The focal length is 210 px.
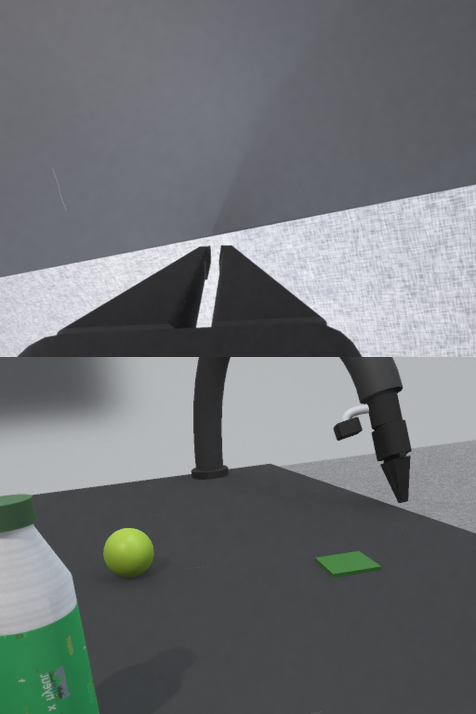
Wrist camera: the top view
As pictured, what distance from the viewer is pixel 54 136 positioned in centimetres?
13.9

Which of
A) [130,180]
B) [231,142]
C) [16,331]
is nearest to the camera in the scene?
[231,142]

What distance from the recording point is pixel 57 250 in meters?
0.167

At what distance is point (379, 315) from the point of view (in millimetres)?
819

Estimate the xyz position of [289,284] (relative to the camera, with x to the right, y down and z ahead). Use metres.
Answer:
(0.218, 0.443, 0.879)

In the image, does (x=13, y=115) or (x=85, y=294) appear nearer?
(x=13, y=115)

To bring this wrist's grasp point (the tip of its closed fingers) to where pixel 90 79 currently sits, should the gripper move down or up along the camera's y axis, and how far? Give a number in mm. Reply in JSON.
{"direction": "up", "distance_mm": 102}

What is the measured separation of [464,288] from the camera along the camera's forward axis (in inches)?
28.33

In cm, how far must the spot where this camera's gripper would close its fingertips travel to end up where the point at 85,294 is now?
154.3

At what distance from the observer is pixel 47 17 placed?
11.9cm

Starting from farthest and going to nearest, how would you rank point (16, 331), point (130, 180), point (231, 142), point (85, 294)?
1. point (16, 331)
2. point (85, 294)
3. point (130, 180)
4. point (231, 142)

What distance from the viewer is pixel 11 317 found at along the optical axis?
1.492 metres

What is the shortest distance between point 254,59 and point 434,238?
3.043 ft

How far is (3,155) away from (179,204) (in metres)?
0.144

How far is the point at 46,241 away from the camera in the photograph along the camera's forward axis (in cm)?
16.8

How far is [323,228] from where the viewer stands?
2.580 ft

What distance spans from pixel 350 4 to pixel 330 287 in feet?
3.163

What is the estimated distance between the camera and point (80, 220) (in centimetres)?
15.3

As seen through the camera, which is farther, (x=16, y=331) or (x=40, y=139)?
(x=16, y=331)

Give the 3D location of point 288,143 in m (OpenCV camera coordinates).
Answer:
(0.025, -0.018, 0.105)

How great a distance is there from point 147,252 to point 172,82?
1086mm

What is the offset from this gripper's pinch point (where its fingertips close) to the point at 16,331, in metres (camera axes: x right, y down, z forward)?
(-1.588, 1.059, 1.392)

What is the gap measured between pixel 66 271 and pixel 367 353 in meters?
1.582

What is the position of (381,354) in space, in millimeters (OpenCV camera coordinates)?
(589, 721, 857)

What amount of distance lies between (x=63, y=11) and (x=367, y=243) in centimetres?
92.0
